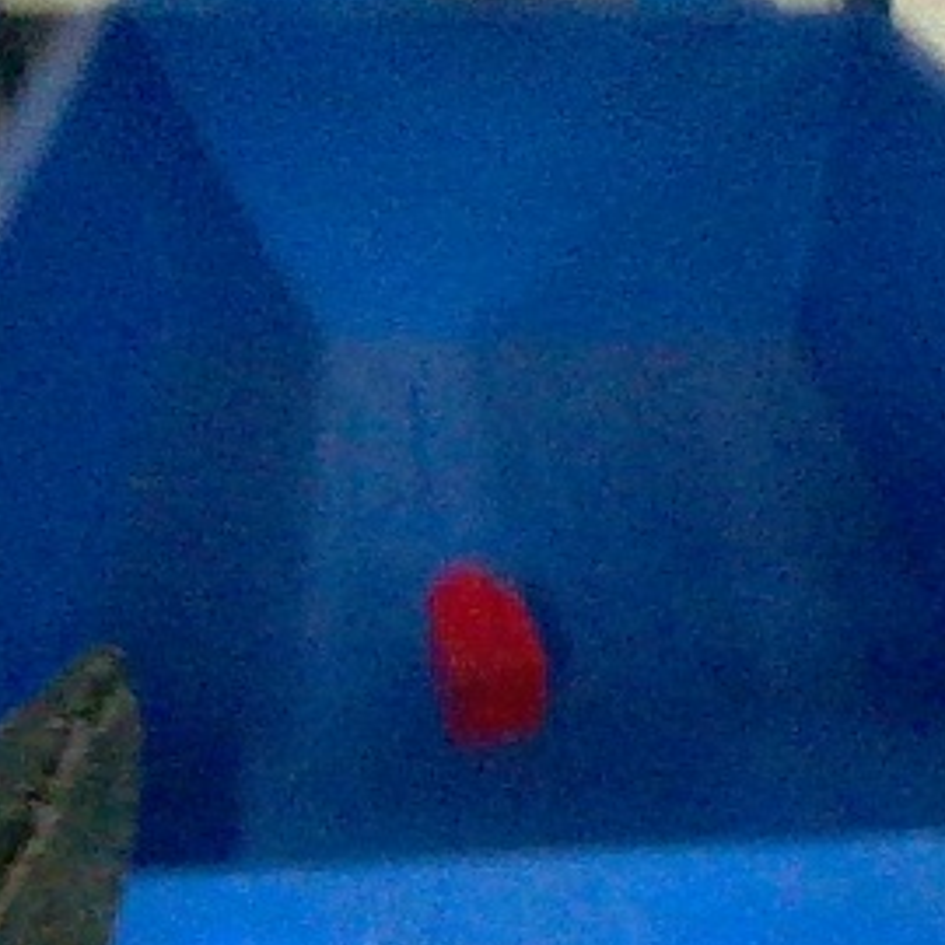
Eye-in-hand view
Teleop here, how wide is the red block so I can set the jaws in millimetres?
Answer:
about 37mm
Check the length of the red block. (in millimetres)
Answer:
about 62mm
